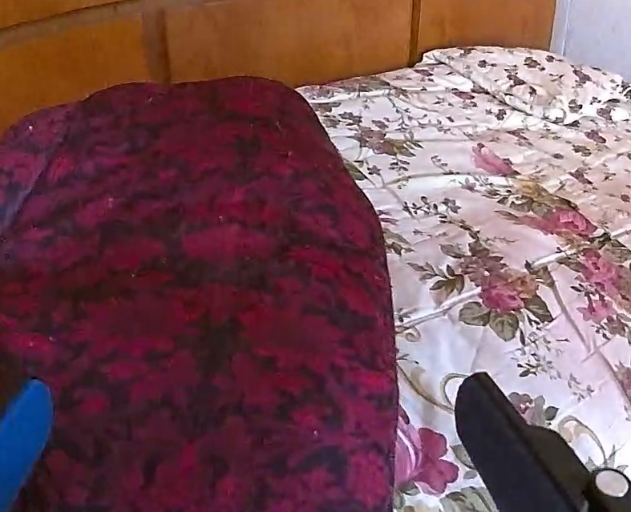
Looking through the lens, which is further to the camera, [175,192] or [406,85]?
[406,85]

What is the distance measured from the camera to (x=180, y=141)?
216mm

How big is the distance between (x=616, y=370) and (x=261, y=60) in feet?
1.796

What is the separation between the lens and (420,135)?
0.521m

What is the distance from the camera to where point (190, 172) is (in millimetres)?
202

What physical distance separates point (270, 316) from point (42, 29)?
0.494 metres

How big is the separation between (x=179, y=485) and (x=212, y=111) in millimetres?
185

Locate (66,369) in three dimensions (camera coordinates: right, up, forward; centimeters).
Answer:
(-7.3, -3.5, 12.9)

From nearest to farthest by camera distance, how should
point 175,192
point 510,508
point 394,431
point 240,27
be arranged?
point 510,508
point 394,431
point 175,192
point 240,27

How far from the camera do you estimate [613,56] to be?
2.564 ft

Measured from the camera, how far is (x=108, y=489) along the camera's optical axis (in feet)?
0.368

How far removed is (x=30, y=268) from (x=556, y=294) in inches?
12.81

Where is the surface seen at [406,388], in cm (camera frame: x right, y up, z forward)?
(5.1, -7.3, 26.2)

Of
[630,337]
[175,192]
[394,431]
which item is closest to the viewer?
[394,431]

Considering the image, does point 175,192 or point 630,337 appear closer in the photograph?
point 175,192

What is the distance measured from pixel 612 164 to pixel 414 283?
35.8 cm

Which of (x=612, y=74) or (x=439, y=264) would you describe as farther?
(x=612, y=74)

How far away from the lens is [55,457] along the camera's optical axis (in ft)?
0.372

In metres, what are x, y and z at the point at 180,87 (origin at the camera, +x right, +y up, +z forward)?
(-0.076, 0.097, 0.262)

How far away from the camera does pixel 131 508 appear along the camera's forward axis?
0.111m

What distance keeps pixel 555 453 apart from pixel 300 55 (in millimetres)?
642

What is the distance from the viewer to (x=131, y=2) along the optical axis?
48.4 cm

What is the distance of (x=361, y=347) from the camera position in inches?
6.56
